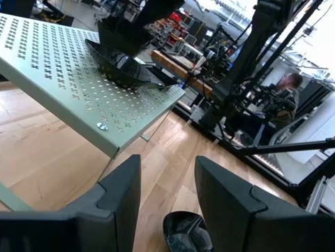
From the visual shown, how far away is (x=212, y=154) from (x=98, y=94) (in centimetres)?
52.8

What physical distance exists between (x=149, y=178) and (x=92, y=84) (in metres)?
0.227

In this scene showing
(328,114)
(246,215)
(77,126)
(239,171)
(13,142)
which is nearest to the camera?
(246,215)

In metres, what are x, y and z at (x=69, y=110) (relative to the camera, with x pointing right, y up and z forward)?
(-0.079, 0.013, 0.177)

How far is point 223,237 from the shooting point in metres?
0.078

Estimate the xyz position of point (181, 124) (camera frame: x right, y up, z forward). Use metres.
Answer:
(0.047, 0.006, 0.774)

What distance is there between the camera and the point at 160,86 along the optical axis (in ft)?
1.221

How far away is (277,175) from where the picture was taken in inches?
38.21

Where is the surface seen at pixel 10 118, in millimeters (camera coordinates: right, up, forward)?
(-247, 12, 335)

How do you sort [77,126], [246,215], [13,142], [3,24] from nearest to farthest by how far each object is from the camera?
[246,215], [77,126], [3,24], [13,142]

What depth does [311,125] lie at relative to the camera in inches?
148.77

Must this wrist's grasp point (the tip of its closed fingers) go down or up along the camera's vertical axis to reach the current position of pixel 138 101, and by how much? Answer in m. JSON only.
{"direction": "up", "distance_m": 0.050}

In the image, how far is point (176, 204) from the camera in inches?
15.74

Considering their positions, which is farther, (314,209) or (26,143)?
(314,209)

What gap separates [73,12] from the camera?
3593 mm

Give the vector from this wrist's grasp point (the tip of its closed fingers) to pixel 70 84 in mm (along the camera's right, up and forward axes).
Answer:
(-97, 60, 105)

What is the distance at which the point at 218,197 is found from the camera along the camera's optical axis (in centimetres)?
8.1

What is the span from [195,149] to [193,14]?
355.2 cm

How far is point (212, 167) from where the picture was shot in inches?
3.67

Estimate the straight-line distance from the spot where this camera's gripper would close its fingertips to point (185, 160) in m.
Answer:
0.461

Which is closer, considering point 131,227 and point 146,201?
point 131,227

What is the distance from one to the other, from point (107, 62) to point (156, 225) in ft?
0.785

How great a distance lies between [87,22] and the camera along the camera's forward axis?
3.626 m

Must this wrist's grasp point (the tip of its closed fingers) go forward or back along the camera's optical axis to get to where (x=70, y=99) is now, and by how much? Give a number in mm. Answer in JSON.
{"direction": "forward", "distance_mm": 81}

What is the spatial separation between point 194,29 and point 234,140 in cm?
304.6

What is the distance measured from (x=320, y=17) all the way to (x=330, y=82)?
1067mm

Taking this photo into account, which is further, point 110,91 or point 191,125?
point 191,125
